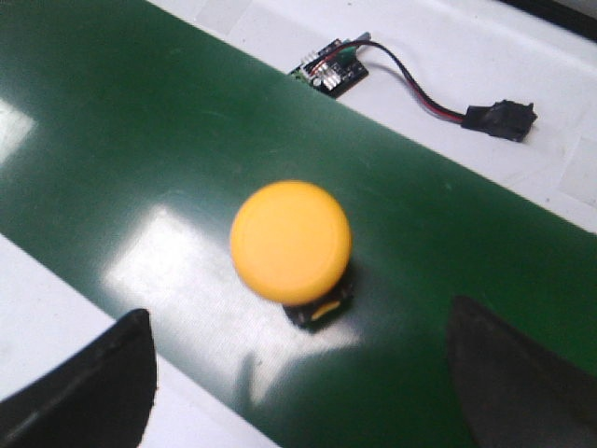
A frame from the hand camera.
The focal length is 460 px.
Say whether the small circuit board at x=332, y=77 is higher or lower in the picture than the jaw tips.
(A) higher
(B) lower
A
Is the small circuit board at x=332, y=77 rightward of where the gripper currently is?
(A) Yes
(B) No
A
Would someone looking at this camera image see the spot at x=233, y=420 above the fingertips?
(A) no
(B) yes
A
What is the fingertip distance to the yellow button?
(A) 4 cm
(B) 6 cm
A
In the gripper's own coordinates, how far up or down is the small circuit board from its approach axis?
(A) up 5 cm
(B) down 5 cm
A
